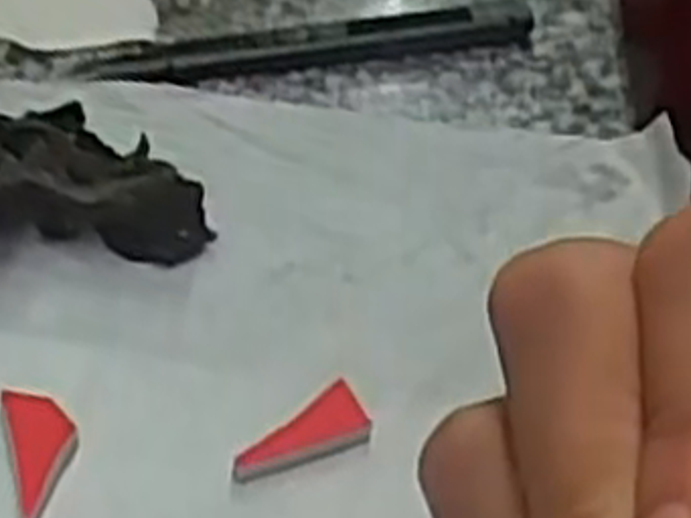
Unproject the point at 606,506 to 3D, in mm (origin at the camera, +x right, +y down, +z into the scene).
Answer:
(25, 23, 146)

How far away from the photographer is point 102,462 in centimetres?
35.0

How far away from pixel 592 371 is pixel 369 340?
0.236 metres

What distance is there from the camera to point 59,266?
40.3 cm

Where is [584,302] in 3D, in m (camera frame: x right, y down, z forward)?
(0.024, 0.004, 0.153)

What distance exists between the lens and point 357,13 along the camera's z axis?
50.8cm

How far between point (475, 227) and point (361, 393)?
0.075 metres

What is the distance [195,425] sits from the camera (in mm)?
359

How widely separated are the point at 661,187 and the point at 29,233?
6.79 inches

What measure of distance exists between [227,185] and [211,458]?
0.333 feet

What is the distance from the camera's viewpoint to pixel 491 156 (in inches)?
17.65

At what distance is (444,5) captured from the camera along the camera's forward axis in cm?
51.8

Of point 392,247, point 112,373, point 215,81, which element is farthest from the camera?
point 215,81

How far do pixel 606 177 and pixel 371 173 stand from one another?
68 mm

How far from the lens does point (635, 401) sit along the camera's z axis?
0.150m

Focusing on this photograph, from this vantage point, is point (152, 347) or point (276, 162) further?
point (276, 162)

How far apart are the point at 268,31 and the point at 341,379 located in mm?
155

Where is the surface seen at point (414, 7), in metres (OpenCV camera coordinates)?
(0.023, -0.084, 0.515)

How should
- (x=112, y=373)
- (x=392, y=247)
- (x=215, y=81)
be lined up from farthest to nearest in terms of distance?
(x=215, y=81) > (x=392, y=247) > (x=112, y=373)

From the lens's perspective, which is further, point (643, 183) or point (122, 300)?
point (643, 183)

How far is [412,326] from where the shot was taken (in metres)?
0.392

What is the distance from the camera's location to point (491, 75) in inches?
19.09

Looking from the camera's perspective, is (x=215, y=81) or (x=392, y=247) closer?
(x=392, y=247)
